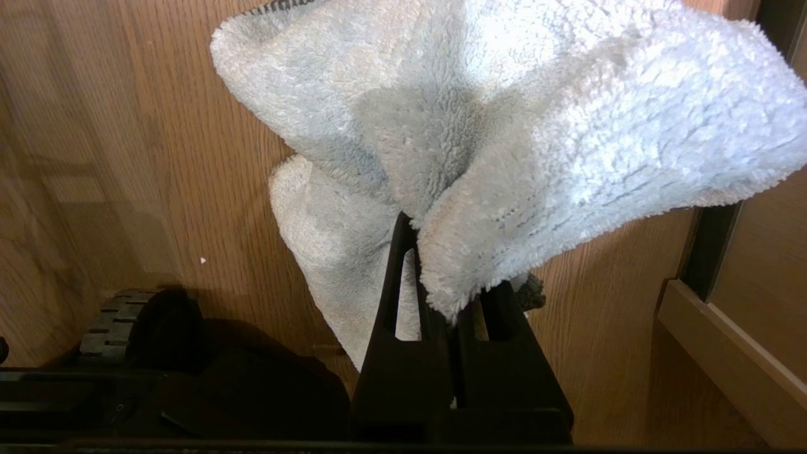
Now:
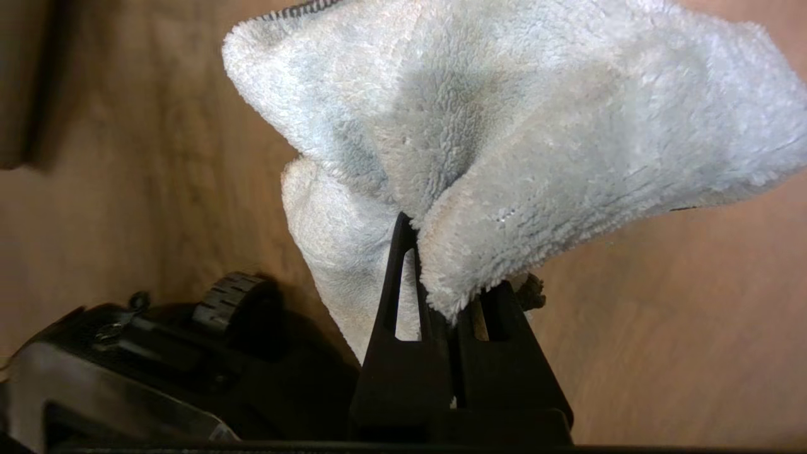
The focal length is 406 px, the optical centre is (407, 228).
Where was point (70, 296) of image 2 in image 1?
out of view
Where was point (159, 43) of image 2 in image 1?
out of view
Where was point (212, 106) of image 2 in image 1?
out of view
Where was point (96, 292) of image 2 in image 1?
out of view
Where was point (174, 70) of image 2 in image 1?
out of view
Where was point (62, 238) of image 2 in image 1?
out of view
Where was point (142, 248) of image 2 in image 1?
out of view
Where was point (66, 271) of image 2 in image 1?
out of view
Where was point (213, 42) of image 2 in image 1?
out of view
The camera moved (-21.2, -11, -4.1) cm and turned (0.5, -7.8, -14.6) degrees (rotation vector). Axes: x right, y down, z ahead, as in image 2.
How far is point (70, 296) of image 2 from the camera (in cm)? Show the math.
In image 1: out of view, so can't triangulate
Depth by eye ≈ 76.2 cm
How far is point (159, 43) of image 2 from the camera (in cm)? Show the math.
In image 1: out of view, so can't triangulate
Depth by eye ≈ 53.4 cm
